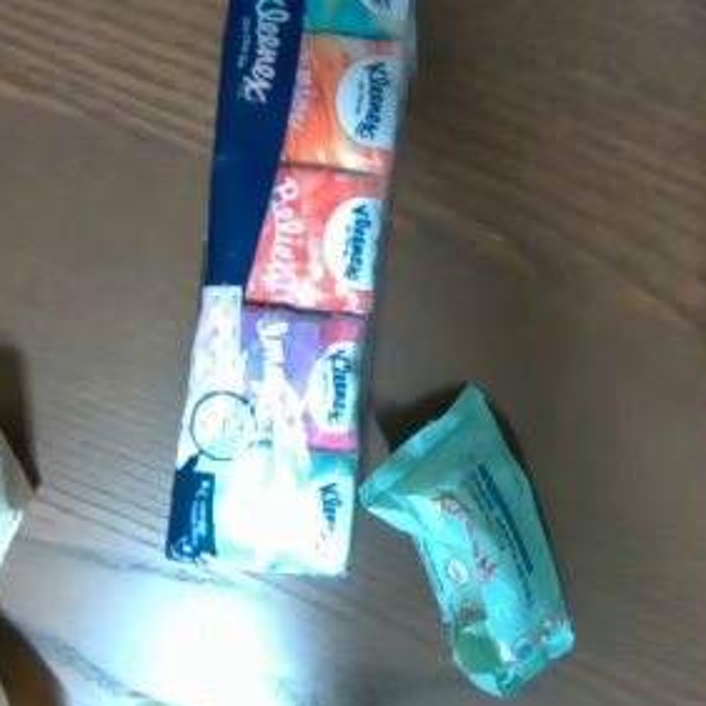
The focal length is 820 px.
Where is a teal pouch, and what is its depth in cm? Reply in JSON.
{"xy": [449, 491], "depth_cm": 33.0}
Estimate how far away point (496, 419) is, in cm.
38.1
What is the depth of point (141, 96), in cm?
37.6
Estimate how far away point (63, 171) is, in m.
0.376
